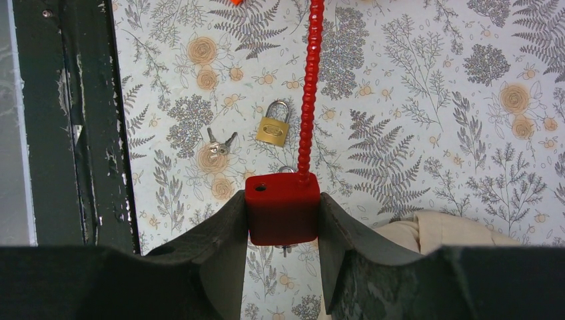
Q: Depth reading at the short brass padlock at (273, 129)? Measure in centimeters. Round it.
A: 37cm
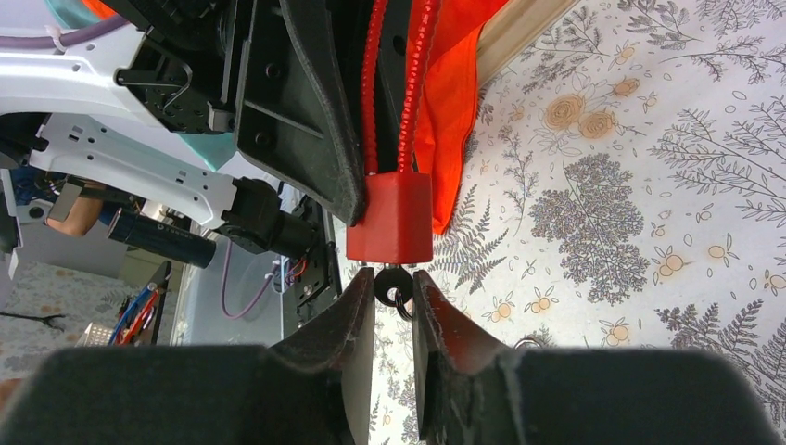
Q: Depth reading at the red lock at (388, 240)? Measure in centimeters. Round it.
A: 13cm
